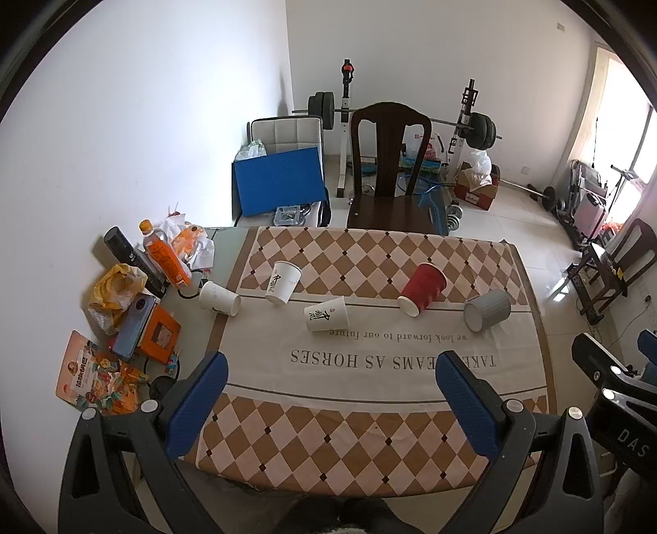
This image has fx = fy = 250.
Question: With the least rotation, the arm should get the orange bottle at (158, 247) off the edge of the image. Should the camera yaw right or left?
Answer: right

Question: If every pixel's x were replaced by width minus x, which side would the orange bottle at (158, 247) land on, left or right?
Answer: right

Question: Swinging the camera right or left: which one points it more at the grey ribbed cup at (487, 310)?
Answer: right

